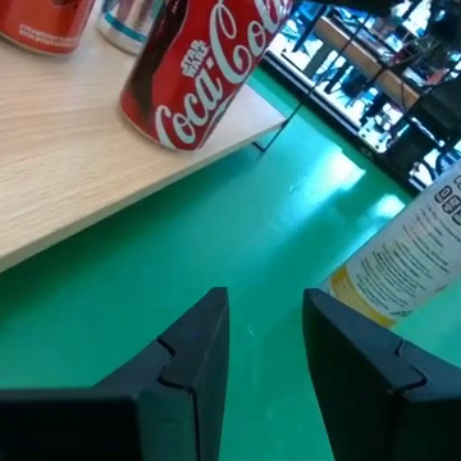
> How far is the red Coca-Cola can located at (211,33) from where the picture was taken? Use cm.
21.8 centimeters
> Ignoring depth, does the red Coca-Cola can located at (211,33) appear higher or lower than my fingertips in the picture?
higher
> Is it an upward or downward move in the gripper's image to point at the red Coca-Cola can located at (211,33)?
up
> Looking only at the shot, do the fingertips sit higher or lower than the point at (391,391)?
higher
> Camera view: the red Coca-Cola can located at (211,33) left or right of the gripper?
left
